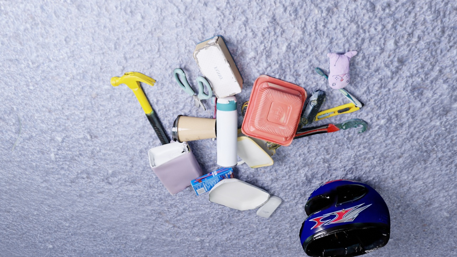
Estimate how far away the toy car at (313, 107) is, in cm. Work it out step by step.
Edge pixels: (321, 90), (303, 125)
Physical size across the view ≈ 11.9 cm
Apparent size = sqrt((321 - 303)^2 + (125 - 90)^2) = 39 px
Focal length ≈ 330 px
Distance from the camera = focal length * physical size / apparent size = 330 * 11.9 / 39 = 100.7 cm
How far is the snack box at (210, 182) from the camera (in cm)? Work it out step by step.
Edge pixels: (192, 187), (232, 169)
Physical size across the view ≈ 16.2 cm
Apparent size = sqrt((232 - 192)^2 + (187 - 169)^2) = 44 px
Distance from the camera = focal length * physical size / apparent size = 330 * 16.2 / 44 = 121.5 cm
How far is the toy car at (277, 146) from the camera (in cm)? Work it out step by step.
Edge pixels: (267, 148), (302, 124)
Physical size across the view ≈ 13.5 cm
Apparent size = sqrt((302 - 267)^2 + (148 - 124)^2) = 42 px
Distance from the camera = focal length * physical size / apparent size = 330 * 13.5 / 42 = 106.1 cm
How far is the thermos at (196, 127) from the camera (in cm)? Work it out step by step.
Edge pixels: (172, 128), (215, 128)
Physical size across the view ≈ 14.0 cm
Apparent size = 215 - 172 = 43 px
Distance from the camera = focal length * physical size / apparent size = 330 * 14.0 / 43 = 107.4 cm
